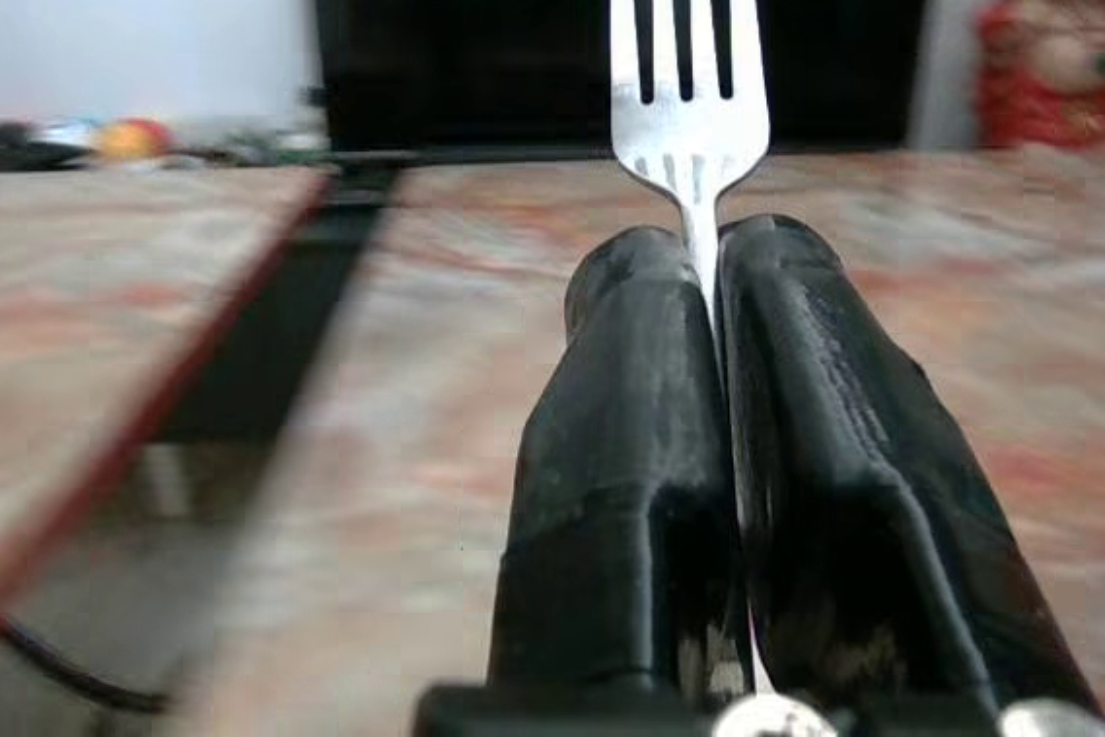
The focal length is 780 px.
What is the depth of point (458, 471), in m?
0.369
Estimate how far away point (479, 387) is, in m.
0.440
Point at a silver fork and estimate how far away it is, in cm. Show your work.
Pixel: (689, 148)
Endpoints: (611, 107), (765, 105)
Apparent size = sqrt((765 - 611)^2 + (107 - 105)^2) = 154 px
Actual size: about 2.3 cm
Distance = focal length * actual size / apparent size = 780 * 2.3 / 154 = 11.6 cm
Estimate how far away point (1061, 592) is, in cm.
30.2
